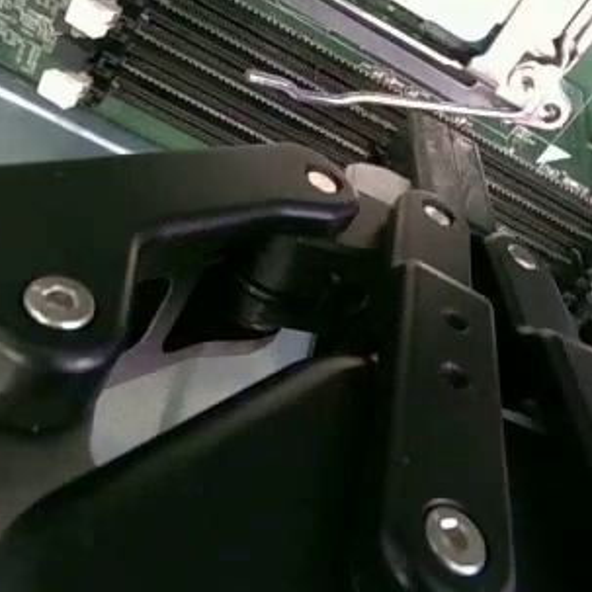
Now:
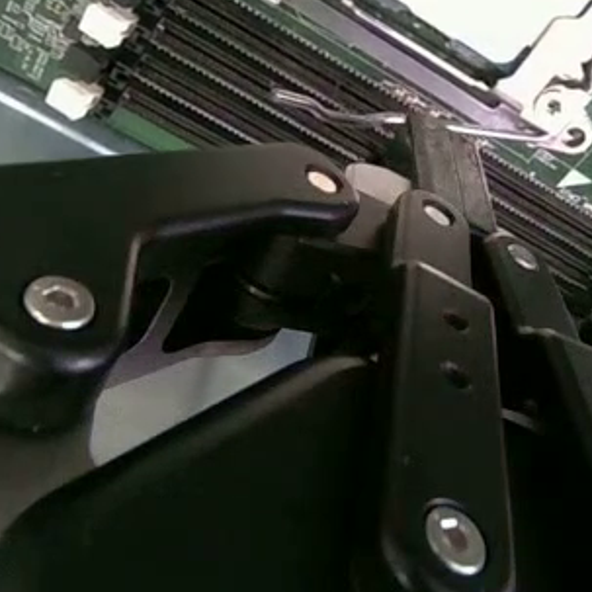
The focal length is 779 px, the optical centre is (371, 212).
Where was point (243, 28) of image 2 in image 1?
[224, 16]
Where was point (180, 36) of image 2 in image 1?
[164, 25]
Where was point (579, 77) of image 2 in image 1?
[550, 53]
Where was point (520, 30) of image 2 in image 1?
[489, 8]
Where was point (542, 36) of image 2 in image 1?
[511, 13]
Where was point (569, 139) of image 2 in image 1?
[545, 115]
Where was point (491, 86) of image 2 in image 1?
[465, 65]
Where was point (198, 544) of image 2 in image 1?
on the gripper
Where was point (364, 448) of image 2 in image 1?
on the gripper
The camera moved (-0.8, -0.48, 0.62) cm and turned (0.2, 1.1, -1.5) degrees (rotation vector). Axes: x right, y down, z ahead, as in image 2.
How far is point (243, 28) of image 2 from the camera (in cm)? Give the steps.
Match in image 1: (224, 16)
Lens distortion: small
Without the rotation = (224, 16) rotated by (-0.2, -1.1, 1.5) degrees = (214, 14)
Shift in x = 214 − 243 = -29 px
Pixels from centre = 214 − 371 = -157 px
Depth = (focal length × move right − pixels from centre × move ahead) / shift = (779 × (-0.8) − (-157) × 0.62) / (-29) = (-623.2 − (-97.34)) / (-29) = -525.86 / (-29) = 18.1 cm
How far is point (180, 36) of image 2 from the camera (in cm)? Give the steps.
Match in image 1: (164, 25)
Lens distortion: small
Without the rotation = (164, 25) rotated by (-0.2, -1.1, 1.5) degrees = (153, 21)
Shift in x = 153 − 180 = -27 px
Pixels from centre = 153 − 371 = -218 px
Depth = (focal length × move right − pixels from centre × move ahead) / shift = (779 × (-0.8) − (-218) × 0.62) / (-27) = (-623.2 − (-135.16)) / (-27) = -488.04 / (-27) = 18.1 cm
